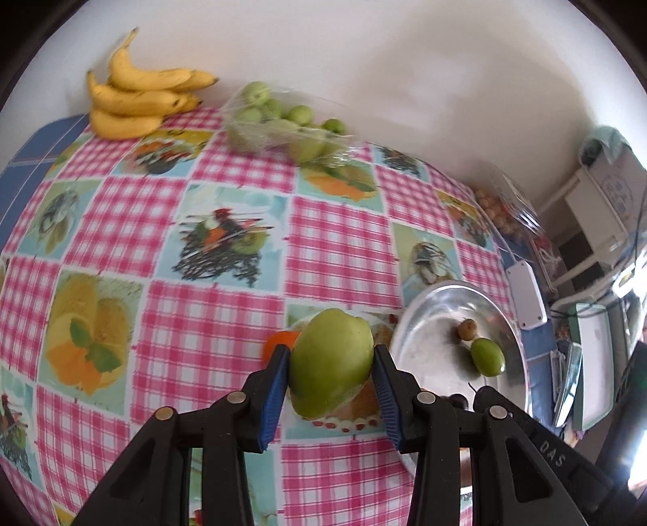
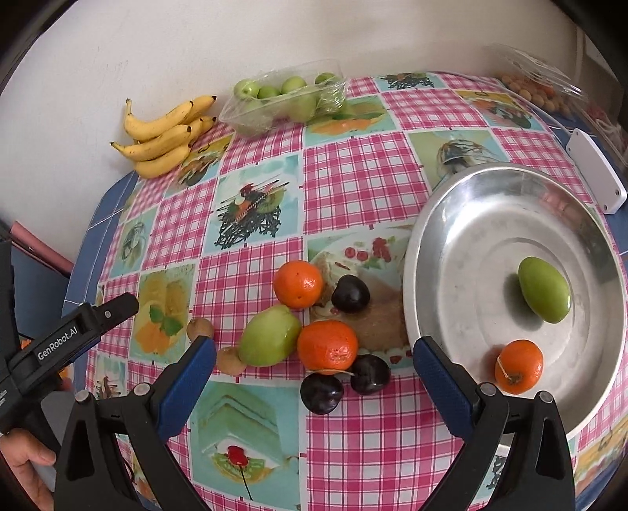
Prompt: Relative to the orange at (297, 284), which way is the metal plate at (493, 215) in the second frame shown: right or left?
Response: Right

